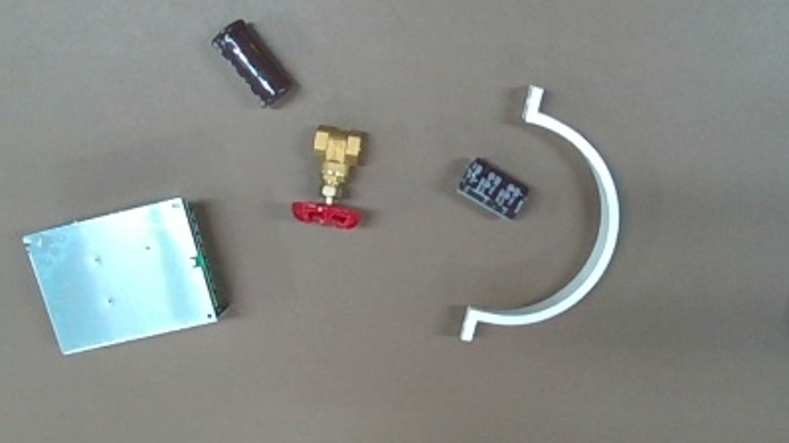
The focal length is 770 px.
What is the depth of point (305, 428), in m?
0.64
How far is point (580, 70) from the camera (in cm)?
56.9
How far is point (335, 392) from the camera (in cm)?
63.1
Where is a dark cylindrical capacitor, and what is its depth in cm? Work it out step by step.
Pixel: (240, 44)
Edge pixels: (227, 28), (282, 96)
Apparent span = √((282 - 227)² + (96 - 28)²) = 87 px
Physical span ≈ 6.2 cm
Distance = focal length · physical span / apparent span = 770 · 6.2 / 87 = 54.9 cm
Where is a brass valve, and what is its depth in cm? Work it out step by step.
Pixel: (337, 147)
Edge pixels: (326, 203), (340, 129)
Apparent span = √((340 - 326)² + (203 - 129)²) = 75 px
Physical span ≈ 5.6 cm
Distance = focal length · physical span / apparent span = 770 · 5.6 / 75 = 57.5 cm
